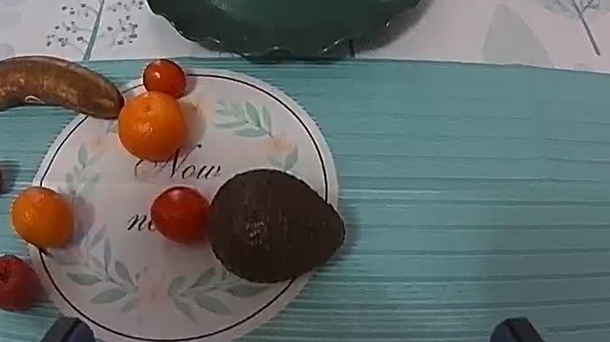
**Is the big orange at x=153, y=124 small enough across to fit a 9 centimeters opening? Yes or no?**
yes

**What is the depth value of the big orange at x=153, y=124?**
33.3 centimeters

